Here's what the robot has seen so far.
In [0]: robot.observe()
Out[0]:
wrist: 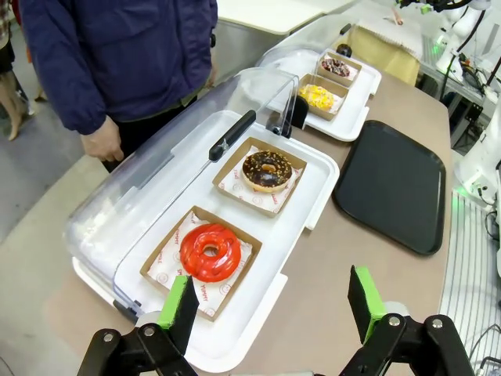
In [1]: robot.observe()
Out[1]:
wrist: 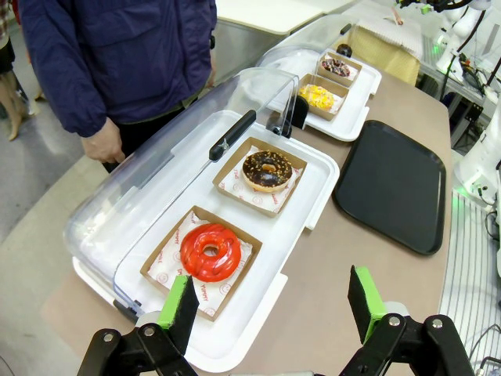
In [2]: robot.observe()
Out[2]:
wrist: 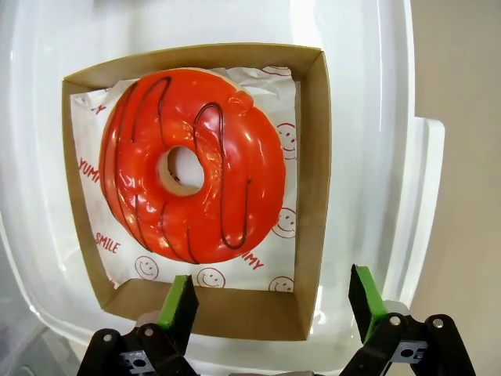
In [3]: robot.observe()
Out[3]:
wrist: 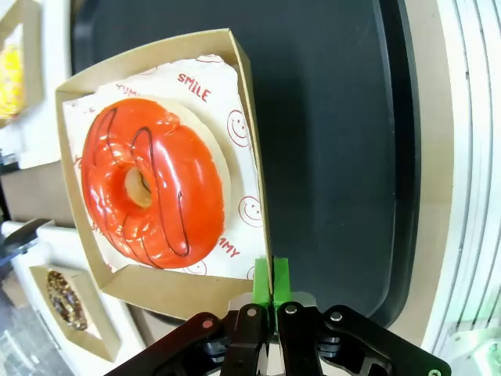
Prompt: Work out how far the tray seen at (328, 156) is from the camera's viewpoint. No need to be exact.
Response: Approx. 18 cm.

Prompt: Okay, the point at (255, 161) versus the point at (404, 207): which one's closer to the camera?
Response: The point at (255, 161).

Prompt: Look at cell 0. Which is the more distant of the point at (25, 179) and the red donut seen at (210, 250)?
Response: The point at (25, 179).

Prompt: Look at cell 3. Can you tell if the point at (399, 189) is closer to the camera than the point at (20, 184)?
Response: Yes.

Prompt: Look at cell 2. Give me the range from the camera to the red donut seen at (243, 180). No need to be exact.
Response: Approx. 11 cm.

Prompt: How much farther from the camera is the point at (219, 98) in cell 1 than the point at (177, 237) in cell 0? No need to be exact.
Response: 14 cm.

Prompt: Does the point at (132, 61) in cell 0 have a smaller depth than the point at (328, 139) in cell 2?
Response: No.

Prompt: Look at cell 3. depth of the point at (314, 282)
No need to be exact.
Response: Approx. 21 cm.

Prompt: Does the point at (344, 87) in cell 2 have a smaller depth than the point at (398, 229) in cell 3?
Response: Yes.

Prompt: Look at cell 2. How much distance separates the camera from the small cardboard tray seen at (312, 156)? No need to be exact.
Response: Approx. 12 cm.

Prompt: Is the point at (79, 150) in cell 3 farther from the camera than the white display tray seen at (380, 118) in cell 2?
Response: Yes.

